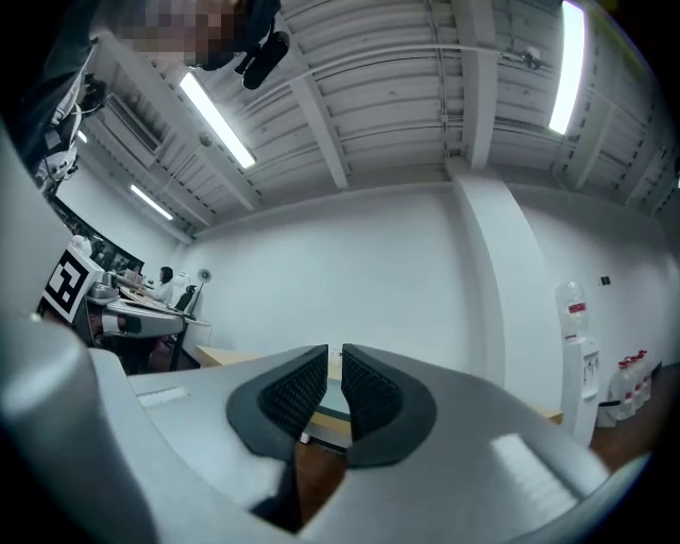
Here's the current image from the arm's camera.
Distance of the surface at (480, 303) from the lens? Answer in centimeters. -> 93.6 cm
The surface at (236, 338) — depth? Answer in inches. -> 61.7 in
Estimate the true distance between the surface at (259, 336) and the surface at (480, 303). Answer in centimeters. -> 199.8 cm
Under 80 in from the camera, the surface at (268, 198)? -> No
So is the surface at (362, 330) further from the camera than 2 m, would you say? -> No
